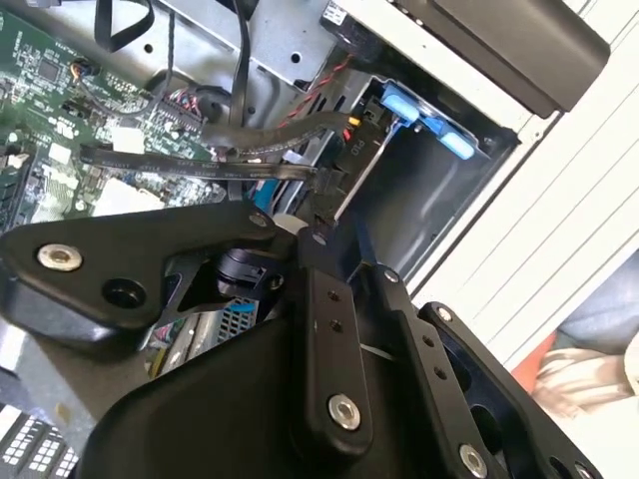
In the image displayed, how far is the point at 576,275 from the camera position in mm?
411

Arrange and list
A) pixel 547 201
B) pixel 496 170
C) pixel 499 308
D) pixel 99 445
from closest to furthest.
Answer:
pixel 99 445
pixel 496 170
pixel 547 201
pixel 499 308

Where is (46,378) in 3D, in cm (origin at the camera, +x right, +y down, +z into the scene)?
(-4.3, 2.2, 6.1)

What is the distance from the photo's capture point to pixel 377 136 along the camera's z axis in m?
0.177

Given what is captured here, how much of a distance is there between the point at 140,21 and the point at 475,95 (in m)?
0.207

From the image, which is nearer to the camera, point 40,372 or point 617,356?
point 40,372

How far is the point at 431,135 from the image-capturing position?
247 mm

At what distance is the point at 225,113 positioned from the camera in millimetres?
297

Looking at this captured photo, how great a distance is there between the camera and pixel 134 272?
0.236 feet

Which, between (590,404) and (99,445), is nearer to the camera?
(99,445)

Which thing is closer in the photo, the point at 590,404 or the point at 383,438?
the point at 383,438

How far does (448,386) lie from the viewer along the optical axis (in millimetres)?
80

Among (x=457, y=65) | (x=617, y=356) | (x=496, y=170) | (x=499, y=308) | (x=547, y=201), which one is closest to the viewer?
(x=457, y=65)

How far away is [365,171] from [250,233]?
3.62 inches

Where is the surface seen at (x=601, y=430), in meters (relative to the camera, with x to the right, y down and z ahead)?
(0.403, 0.274, 0.557)

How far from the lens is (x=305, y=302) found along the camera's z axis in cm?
8.9

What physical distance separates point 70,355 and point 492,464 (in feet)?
0.236

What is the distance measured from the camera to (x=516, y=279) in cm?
40.6

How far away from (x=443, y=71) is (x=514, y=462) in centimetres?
13.0

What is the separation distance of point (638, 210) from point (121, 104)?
47.1cm

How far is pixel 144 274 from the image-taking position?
7.3 centimetres

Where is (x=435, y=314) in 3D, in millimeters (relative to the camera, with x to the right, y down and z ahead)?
(34, 22, 113)

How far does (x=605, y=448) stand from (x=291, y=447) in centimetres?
67.1
